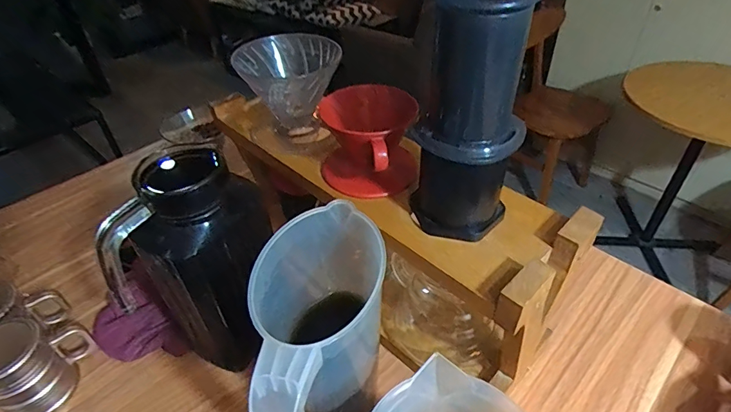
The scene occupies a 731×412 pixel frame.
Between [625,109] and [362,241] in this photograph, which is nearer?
[362,241]

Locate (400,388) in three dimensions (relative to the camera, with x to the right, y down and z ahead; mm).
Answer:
(25, 130, 308)

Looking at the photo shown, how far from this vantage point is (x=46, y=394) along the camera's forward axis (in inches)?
18.21

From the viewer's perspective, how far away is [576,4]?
6.754 ft

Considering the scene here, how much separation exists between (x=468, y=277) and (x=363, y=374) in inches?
4.97

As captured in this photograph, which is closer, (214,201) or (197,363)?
(214,201)

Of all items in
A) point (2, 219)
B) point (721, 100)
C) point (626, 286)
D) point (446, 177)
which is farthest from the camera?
point (721, 100)

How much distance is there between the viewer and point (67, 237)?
661 mm

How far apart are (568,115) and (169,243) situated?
2.385 metres

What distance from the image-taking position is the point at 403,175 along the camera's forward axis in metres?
0.431

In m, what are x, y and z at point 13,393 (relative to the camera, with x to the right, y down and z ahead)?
(-0.351, 0.187, 0.432)

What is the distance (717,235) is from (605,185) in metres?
0.620

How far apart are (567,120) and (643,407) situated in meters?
2.142

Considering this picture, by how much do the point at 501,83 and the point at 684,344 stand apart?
16.62 inches

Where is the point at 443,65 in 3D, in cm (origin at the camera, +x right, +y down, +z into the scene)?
(5.5, -9.9, 30.3)

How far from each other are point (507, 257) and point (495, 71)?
151 millimetres

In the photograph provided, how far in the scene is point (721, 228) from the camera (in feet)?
7.269

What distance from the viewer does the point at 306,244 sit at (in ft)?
1.298

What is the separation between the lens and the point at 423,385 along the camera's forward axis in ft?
1.040

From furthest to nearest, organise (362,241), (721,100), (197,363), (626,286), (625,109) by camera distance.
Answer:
(625,109), (721,100), (626,286), (197,363), (362,241)

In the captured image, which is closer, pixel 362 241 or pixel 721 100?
pixel 362 241

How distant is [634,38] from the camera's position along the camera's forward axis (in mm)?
1949

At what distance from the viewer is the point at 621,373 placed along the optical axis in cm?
48.2
